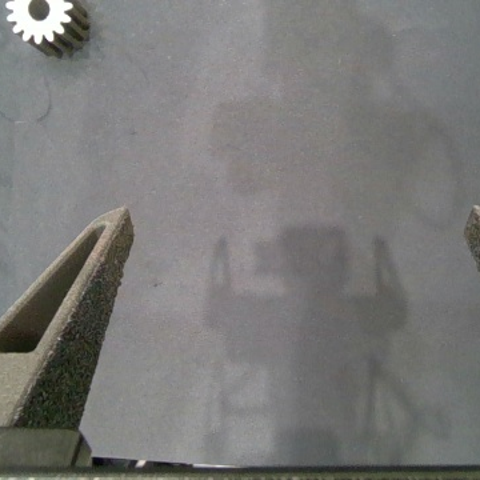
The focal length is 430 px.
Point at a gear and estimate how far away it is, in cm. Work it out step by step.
Pixel: (59, 34)
Endpoints: (14, 29), (88, 29)
Size in pixels = 88 − 14 = 74 px
Physical size ≈ 4.5 cm
Depth = focal length × physical size / size in pixels = 430 × 4.5 / 74 = 26.1 cm
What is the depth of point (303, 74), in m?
0.283
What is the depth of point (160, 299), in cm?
29.4
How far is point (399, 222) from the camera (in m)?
0.282
